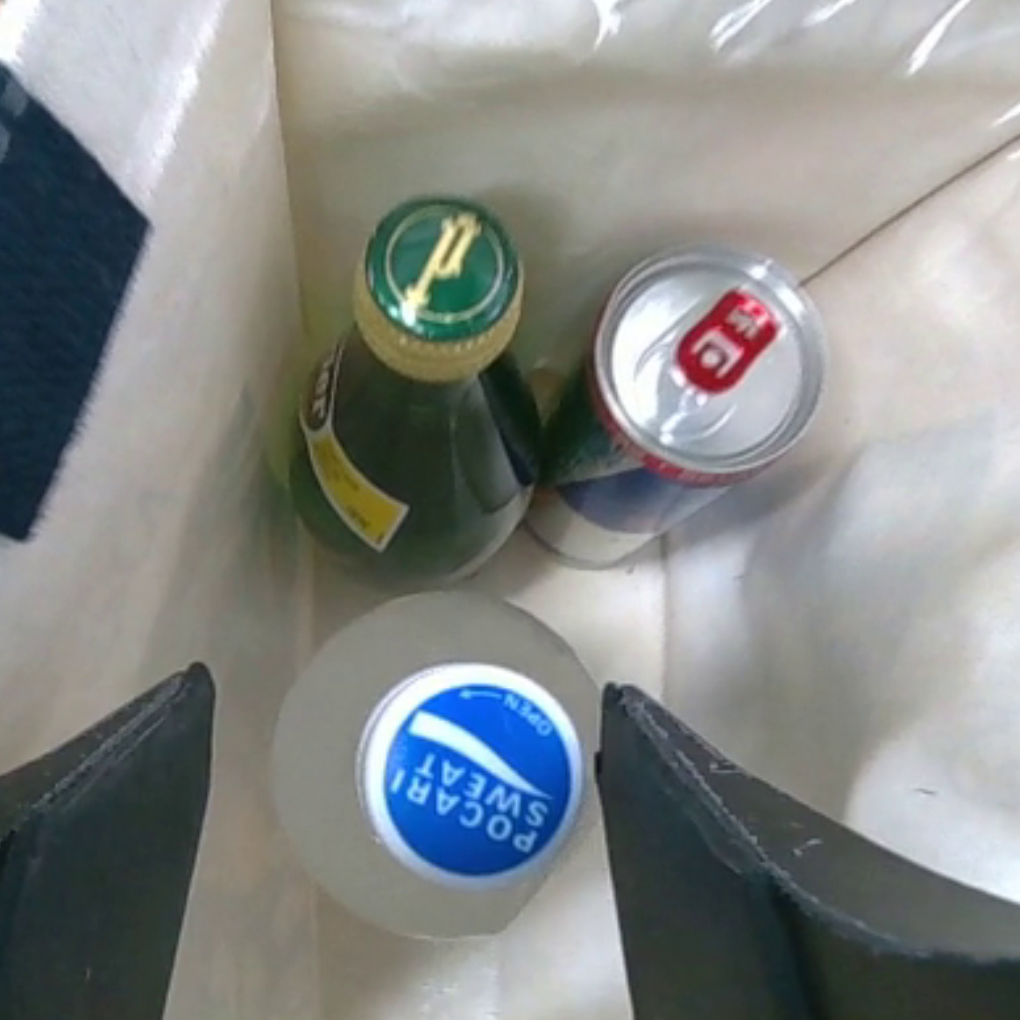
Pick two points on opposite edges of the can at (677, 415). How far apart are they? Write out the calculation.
Real span ≈ 4.6 cm
Edge pixels: (582, 371), (773, 460)
Span in the image = sqrt((773 - 582)^2 + (460 - 371)^2) = 211 px
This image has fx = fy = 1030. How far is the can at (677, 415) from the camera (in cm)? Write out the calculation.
Depth = focal length * real span / span in the image = 1030 * 4.6 / 211 = 22.5 cm
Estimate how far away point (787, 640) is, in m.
0.272
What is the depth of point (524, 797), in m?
0.132
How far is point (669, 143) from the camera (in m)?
0.188
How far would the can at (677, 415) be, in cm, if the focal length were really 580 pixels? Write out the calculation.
Depth = focal length * real span / span in the image = 580 * 4.6 / 211 = 12.6 cm
